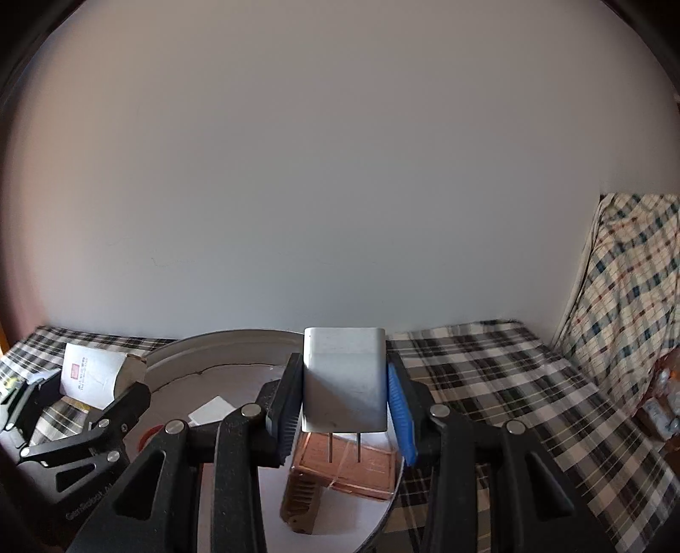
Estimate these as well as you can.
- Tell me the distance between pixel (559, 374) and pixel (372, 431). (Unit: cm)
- Estimated: 35 cm.
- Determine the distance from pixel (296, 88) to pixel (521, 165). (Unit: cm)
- 36 cm
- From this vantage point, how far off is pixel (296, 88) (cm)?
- Around 26 cm.
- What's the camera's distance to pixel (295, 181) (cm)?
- It's about 31 cm away.
